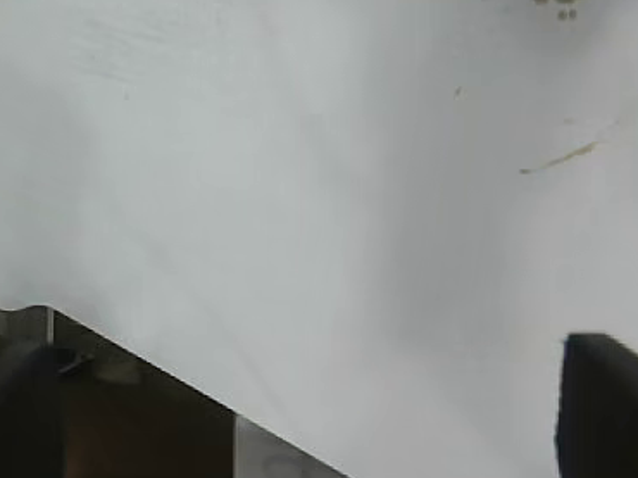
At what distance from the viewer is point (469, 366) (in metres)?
0.355

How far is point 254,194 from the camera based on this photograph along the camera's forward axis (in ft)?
1.287

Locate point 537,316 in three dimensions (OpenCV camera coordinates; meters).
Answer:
(0.080, 0.028, 0.332)

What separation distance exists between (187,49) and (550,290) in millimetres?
189

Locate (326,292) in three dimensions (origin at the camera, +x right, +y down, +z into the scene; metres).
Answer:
(0.003, 0.023, 0.385)

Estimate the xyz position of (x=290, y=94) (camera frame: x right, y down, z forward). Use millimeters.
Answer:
(-12, -61, 366)

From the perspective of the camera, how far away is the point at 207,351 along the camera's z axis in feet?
1.438

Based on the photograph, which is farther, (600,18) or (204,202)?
(204,202)

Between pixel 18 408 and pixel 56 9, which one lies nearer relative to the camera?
pixel 18 408

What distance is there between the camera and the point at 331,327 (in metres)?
0.389

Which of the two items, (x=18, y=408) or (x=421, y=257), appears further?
(x=421, y=257)

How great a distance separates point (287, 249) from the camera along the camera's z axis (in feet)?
1.283

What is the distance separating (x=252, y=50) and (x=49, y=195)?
168 millimetres

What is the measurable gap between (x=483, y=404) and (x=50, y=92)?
265 mm

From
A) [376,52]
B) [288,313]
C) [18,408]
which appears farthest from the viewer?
[288,313]

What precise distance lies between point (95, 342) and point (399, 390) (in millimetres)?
204

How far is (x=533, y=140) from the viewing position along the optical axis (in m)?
0.311

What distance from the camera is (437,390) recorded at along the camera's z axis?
367 mm

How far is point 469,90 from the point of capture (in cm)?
31.9

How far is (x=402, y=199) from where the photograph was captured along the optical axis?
13.77 inches

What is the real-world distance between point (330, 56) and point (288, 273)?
0.331 ft

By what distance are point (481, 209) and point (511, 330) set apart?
0.047 metres

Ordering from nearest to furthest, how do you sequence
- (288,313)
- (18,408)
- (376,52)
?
(18,408) → (376,52) → (288,313)
